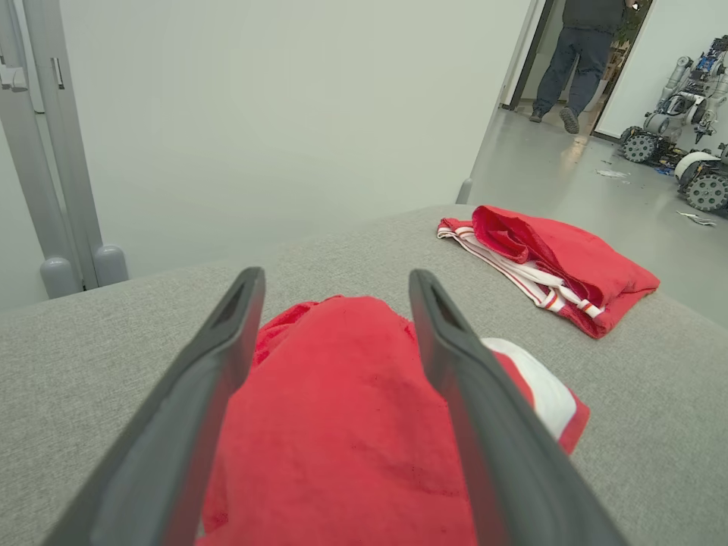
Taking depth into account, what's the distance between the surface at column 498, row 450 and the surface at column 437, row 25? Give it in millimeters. 857 mm
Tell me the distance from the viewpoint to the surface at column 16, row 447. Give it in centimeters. 16.5 cm
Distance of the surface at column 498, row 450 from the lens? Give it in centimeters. 6.4 cm
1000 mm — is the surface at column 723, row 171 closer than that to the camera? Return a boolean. false
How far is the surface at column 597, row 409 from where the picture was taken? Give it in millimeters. 286 mm
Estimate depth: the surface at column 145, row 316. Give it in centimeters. 25.8 cm
